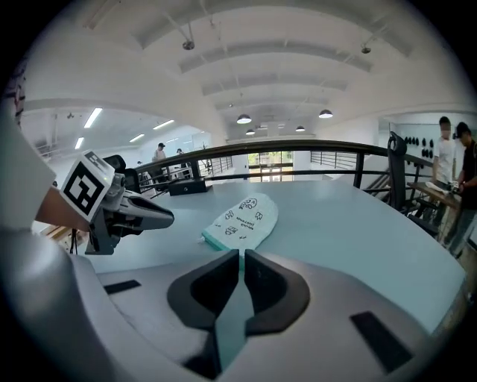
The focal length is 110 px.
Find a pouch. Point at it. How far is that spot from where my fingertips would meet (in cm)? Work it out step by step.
Where the fingertips would meet: at (233, 246), depth ≈ 10.7 cm
Pouch: at (242, 218), depth ≈ 27.4 cm
Ahead = object depth - fingertip depth = 27.4 - 10.7 = 16.7 cm
Right of the fingertips ≈ 1.3 cm
Down from the fingertips ≈ 1.0 cm
Total distance = √(ahead² + right² + down²) = √(16.7² + 1.3² + 1.0²) = 16.8 cm
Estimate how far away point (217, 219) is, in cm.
30.1
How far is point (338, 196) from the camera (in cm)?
41.0
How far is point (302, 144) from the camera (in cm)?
70.4
